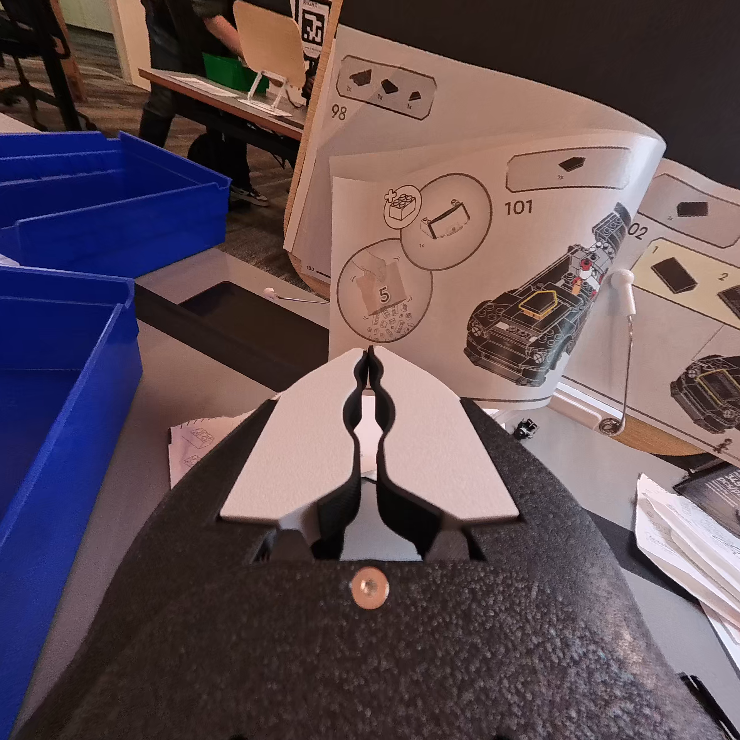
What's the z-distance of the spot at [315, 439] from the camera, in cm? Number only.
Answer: 8.2
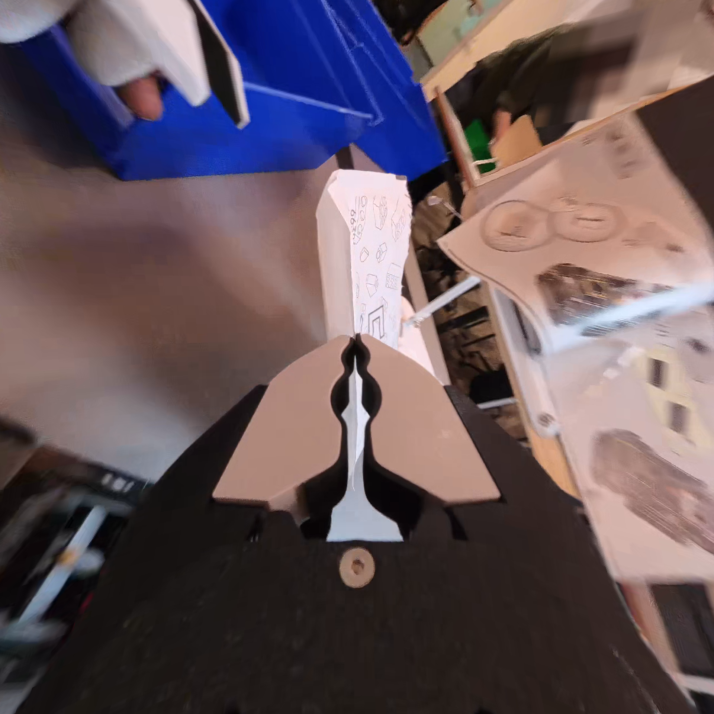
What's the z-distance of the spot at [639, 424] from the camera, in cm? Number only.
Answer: 23.8
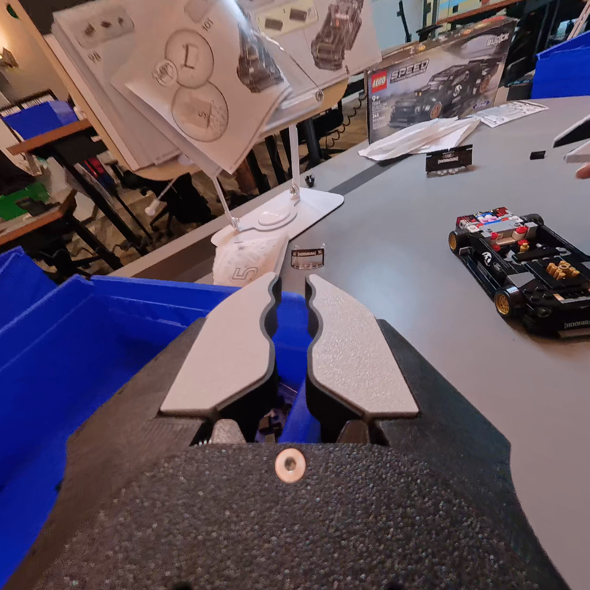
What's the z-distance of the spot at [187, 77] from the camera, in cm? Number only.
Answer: 25.4
